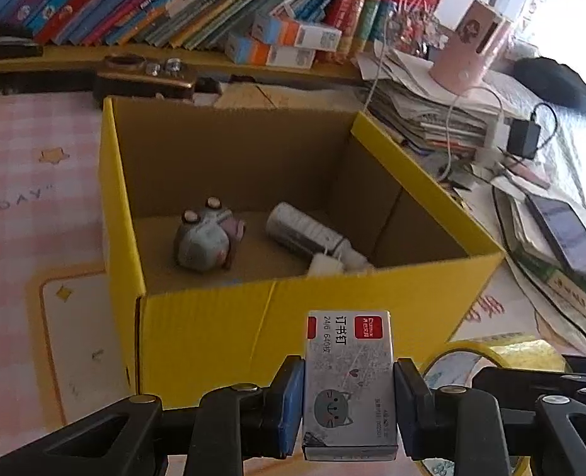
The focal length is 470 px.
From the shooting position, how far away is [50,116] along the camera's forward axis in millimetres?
536

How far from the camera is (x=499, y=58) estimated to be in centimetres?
130.5

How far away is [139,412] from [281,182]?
1.252 ft

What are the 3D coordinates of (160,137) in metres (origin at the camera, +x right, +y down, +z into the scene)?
(-0.111, -0.083, 0.376)

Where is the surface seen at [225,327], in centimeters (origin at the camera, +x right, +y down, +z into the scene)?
(-3.3, 4.4, 22.7)

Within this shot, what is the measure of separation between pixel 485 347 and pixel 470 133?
611 millimetres

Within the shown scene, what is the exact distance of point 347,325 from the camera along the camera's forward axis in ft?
0.50

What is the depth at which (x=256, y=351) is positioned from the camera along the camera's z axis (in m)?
0.25

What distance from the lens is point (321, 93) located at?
0.79 m

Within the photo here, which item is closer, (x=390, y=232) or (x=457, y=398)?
(x=457, y=398)

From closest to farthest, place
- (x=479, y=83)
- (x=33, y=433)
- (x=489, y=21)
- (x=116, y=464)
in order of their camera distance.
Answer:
(x=116, y=464) < (x=33, y=433) < (x=489, y=21) < (x=479, y=83)

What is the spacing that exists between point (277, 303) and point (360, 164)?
0.802 feet

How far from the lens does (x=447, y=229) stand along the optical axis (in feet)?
1.13

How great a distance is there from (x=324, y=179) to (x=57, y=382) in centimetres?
31.6

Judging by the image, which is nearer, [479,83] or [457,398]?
[457,398]

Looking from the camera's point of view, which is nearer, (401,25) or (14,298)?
(14,298)

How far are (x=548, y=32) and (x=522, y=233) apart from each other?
3.965 feet

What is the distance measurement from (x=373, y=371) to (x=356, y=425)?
0.02m

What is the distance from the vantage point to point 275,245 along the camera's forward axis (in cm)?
43.7

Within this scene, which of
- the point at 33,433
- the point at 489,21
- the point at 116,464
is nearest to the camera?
the point at 116,464

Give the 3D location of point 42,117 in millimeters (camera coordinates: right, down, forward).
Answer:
(-323, -154, 529)

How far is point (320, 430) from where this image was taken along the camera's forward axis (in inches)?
5.04

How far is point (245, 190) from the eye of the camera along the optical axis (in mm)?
449
